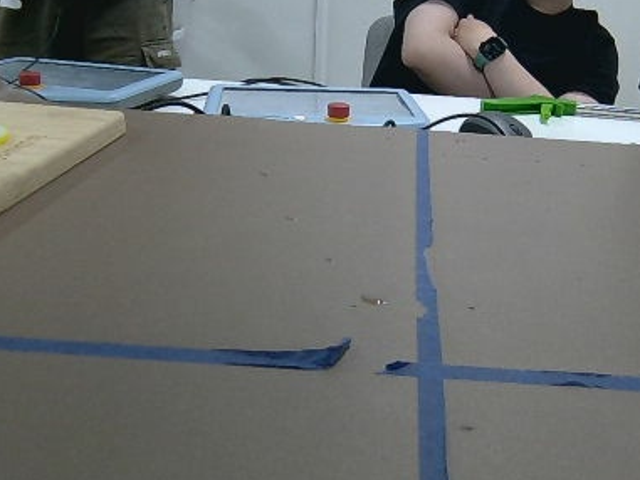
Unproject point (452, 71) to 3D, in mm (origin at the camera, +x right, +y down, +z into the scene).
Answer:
(236, -302, 1366)

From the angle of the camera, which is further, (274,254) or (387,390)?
(274,254)

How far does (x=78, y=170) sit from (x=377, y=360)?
0.297 m

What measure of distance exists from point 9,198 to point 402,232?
22.2 centimetres

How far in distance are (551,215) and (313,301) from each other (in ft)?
0.645

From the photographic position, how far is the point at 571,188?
0.536 metres

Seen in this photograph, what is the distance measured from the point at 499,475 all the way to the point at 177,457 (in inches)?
4.12

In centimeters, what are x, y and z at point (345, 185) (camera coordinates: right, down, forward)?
(1.7, -3.7, 52.5)

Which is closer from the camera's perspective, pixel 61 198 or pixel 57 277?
pixel 57 277

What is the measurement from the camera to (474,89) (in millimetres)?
1371

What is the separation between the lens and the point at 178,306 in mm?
355

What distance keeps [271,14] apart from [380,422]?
236.6 cm

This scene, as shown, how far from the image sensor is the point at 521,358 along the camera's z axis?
0.318m

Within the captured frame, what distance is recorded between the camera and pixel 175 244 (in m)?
0.422

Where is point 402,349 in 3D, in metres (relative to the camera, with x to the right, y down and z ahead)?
(0.034, 0.046, 0.324)

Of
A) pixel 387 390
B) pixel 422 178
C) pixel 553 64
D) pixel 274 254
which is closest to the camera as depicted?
pixel 387 390

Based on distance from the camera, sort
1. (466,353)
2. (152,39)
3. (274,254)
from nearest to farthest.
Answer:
(466,353) → (274,254) → (152,39)

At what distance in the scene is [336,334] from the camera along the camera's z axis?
33.5 centimetres

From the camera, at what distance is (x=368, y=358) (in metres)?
0.316

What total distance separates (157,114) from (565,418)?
0.494m

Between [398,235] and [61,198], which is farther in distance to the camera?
[61,198]

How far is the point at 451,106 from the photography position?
1.239 m

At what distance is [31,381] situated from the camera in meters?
0.297
